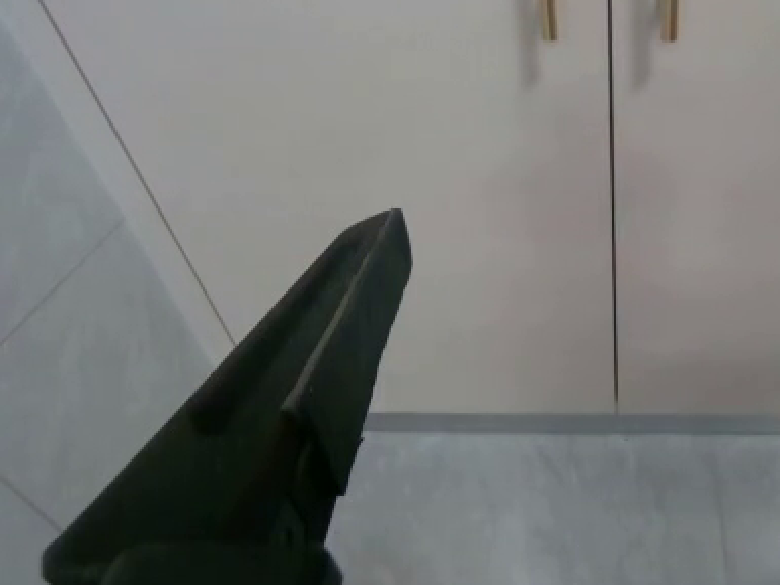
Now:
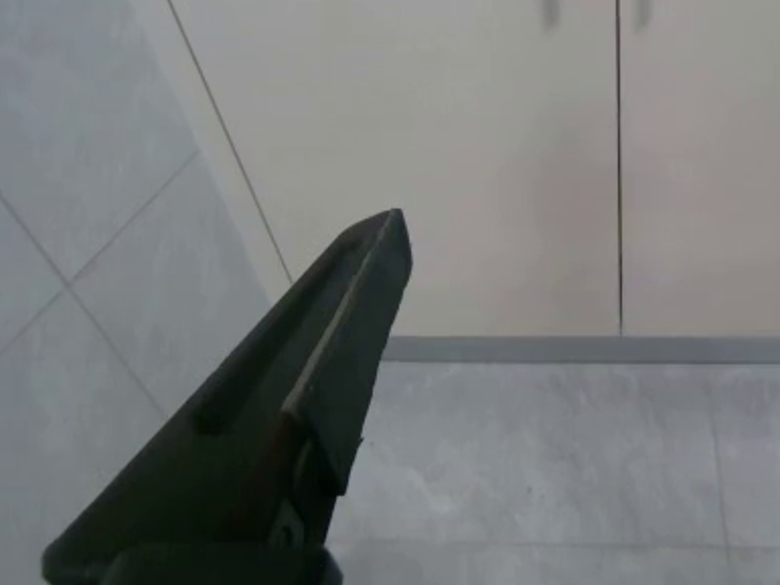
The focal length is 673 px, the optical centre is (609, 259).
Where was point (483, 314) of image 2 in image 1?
[460, 391]
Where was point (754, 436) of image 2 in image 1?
[766, 522]
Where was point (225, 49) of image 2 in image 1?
[143, 110]
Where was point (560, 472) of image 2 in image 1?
[547, 567]
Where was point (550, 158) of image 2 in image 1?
[532, 230]
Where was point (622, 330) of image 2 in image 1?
[618, 407]
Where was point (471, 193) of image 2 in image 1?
[441, 266]
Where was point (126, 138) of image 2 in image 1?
[19, 220]
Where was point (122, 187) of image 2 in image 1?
[14, 279]
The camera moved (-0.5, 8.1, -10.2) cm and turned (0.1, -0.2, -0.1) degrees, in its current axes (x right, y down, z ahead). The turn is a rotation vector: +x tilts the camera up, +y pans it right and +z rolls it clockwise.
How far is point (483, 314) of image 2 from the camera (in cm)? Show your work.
In image 1: (460, 391)
Lens distortion: small
Corrected for the turn = (460, 391) rotated by (-0.1, 0.2, 0.1) degrees = (462, 392)
Shift in y = 392 - 314 = 78 px
Pixels from centre = 392 - 259 = 133 px
Depth = (focal length × move down - pixels from centre × move ahead) / shift = (673 × 8.1 - 133 × (-10.2)) / 78 = (5451.3 - (-1356.6)) / 78 = 6807.9 / 78 = 87.3 cm
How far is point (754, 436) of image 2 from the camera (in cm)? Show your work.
In image 1: (766, 522)
Lens distortion: small
Corrected for the turn = (766, 522) rotated by (-0.1, 0.2, 0.1) degrees = (768, 524)
Shift in y = 524 - 436 = 88 px
Pixels from centre = 524 - 259 = 265 px
Depth = (focal length × move down - pixels from centre × move ahead) / shift = (673 × 8.1 - 265 × (-10.2)) / 88 = (5451.3 - (-2703)) / 88 = 8154.3 / 88 = 92.7 cm
